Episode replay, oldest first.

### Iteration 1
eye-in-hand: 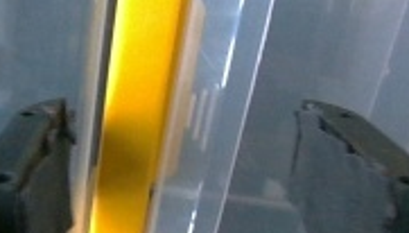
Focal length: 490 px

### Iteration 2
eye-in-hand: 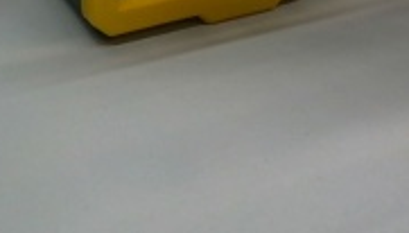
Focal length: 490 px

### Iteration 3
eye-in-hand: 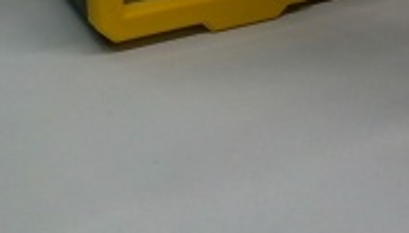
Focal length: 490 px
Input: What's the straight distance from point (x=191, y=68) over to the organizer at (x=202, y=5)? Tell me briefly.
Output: The distance from point (x=191, y=68) to the organizer at (x=202, y=5) is 44 mm.
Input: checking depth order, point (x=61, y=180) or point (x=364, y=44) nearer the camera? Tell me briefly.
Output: Between point (x=61, y=180) and point (x=364, y=44), the one that comes first in depth is point (x=61, y=180).
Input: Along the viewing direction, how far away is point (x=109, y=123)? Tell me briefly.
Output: From where the picture was taken, point (x=109, y=123) is about 241 mm away.
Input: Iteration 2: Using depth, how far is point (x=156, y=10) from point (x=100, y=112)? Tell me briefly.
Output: The Euclidean distance from point (x=156, y=10) to point (x=100, y=112) measures 81 mm.
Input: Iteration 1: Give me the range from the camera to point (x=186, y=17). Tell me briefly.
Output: Point (x=186, y=17) lies at roughly 93 mm from the camera.
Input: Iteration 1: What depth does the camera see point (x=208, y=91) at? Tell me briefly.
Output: Measured from the camera, point (x=208, y=91) is 95 mm away.
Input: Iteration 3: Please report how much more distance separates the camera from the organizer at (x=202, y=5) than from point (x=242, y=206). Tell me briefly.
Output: The depth of the organizer at (x=202, y=5) exceeds that of point (x=242, y=206) by 101 mm.
